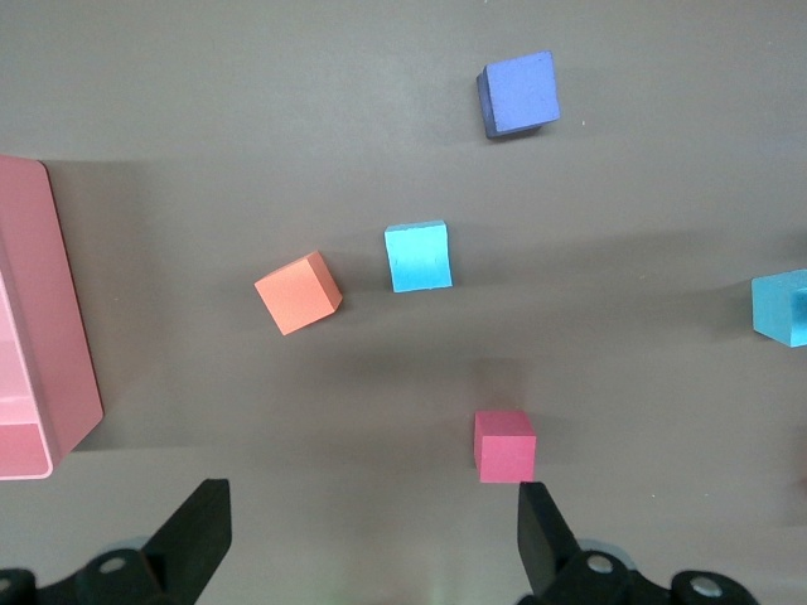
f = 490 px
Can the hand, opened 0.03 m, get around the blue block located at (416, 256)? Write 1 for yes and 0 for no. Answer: 0
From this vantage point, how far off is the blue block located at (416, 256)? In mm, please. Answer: about 474 mm
